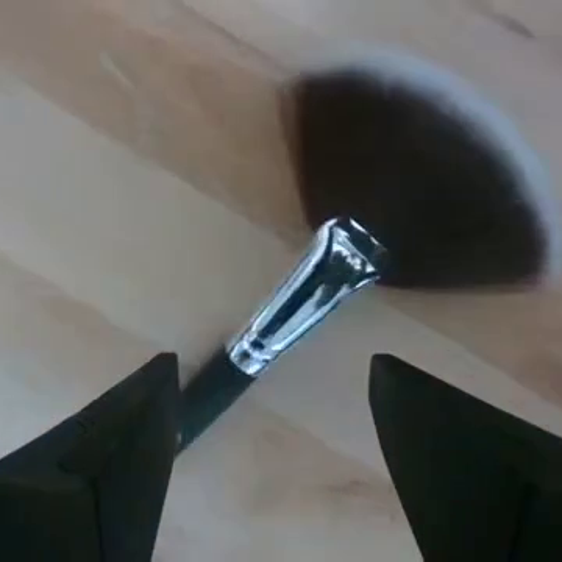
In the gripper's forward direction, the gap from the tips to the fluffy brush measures 29 mm.
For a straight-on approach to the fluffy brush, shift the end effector 34 mm to the right and 36 mm up.
